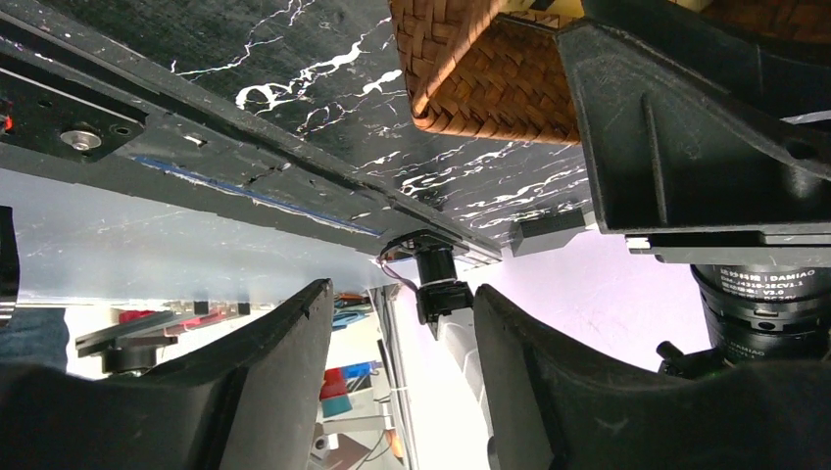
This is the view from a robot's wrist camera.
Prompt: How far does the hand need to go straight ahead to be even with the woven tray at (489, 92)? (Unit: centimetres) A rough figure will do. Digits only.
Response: 10

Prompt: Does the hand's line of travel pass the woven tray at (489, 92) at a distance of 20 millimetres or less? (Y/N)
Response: N

